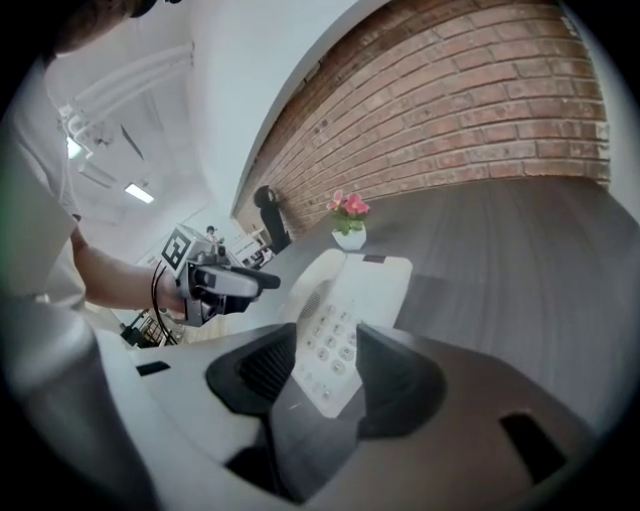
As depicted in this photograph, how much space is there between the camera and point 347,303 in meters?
0.200

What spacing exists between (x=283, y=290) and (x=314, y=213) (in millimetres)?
832

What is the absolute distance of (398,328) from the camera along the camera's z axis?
18.2cm

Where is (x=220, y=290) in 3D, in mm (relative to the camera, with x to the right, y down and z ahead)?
(-129, 46, 177)

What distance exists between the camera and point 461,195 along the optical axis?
0.323 m

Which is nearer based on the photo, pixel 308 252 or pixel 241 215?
pixel 308 252

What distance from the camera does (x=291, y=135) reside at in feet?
2.499

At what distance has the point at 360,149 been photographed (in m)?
0.569

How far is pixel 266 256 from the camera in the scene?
6.878ft

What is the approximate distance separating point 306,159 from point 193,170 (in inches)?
164.01

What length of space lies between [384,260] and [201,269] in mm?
257

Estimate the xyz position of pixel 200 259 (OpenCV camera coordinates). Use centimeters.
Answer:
(-17.9, 0.7, 19.5)

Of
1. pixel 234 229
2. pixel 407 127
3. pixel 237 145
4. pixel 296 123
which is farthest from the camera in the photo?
pixel 234 229

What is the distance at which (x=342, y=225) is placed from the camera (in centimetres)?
34.9

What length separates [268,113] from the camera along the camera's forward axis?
1.914 ft

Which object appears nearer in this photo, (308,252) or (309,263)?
(309,263)

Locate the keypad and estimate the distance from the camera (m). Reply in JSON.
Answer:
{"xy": [329, 344], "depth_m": 0.177}

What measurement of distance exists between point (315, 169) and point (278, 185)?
1.819 feet
